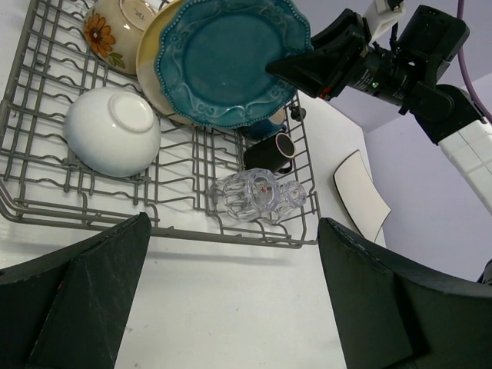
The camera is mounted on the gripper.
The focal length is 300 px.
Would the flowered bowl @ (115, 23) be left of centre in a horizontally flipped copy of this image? no
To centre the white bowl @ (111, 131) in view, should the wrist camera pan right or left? left
